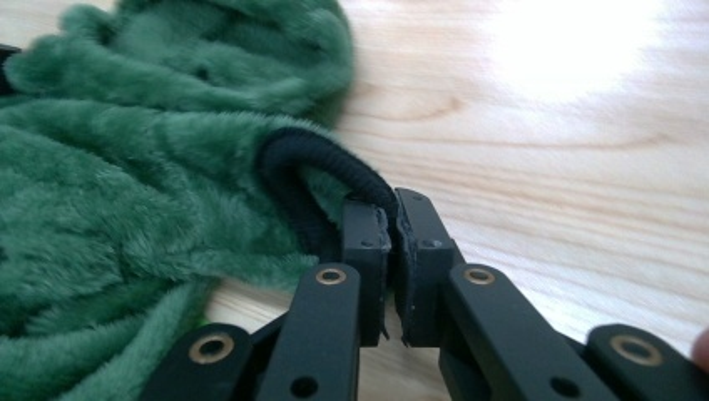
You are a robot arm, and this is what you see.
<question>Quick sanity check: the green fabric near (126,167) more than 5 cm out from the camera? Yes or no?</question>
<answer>Yes.</answer>
